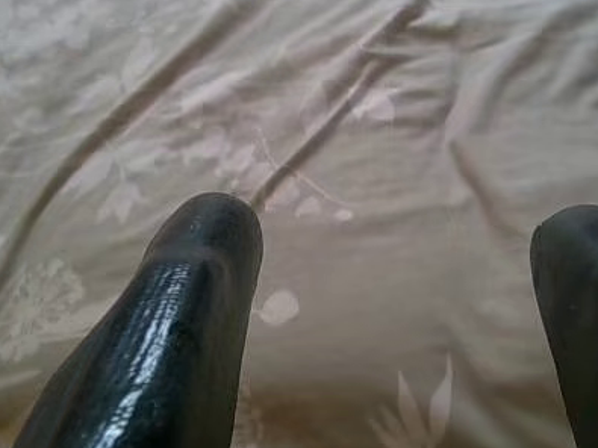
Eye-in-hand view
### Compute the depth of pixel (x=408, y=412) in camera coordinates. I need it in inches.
about 12.2 inches

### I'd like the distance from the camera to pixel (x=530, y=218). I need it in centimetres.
about 33.7 centimetres

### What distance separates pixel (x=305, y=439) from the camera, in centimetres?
about 32.1 centimetres

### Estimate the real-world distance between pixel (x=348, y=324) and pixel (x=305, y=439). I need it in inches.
about 2.5 inches

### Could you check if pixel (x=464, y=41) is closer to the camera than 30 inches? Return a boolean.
true

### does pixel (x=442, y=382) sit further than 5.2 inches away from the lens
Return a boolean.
true

